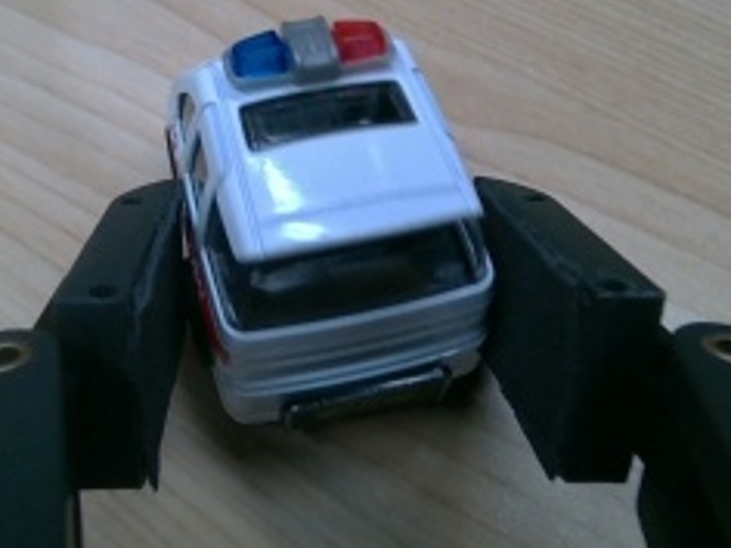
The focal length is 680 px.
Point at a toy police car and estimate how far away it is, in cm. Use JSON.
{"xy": [320, 215], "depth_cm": 7.5}
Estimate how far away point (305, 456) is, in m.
0.10
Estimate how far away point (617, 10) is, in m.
0.15
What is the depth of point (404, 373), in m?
0.08
